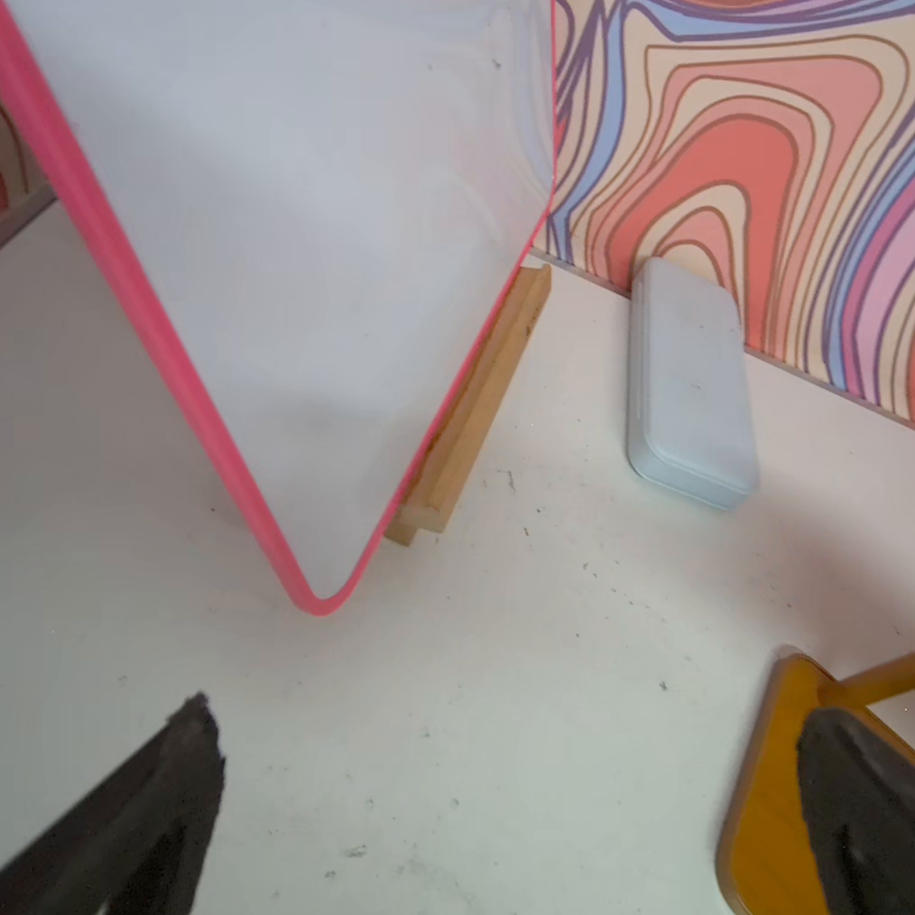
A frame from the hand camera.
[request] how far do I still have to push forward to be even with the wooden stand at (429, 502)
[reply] Roughly 6.3in.
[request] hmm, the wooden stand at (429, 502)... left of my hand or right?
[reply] Left.
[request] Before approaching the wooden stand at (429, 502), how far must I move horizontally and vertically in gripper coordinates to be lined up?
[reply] Left: 1.4in, down: 2.8in.
